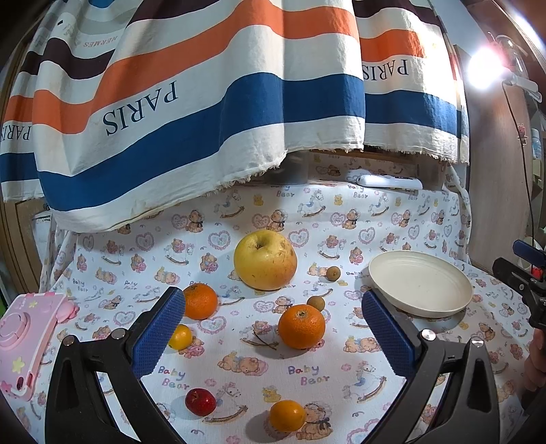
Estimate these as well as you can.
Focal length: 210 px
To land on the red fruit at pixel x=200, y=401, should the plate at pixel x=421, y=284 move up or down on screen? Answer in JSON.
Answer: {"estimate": "down"}
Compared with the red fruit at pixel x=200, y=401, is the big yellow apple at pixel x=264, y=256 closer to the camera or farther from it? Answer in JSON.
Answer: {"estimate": "farther"}
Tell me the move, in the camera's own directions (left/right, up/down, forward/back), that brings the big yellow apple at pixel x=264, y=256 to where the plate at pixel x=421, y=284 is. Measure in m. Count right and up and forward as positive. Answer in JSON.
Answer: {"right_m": 0.258, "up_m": -0.056, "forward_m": 0.005}
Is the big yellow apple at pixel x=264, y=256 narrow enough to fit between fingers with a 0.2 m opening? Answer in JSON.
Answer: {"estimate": true}
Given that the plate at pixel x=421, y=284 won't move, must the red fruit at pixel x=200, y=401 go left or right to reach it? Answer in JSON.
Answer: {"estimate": "right"}
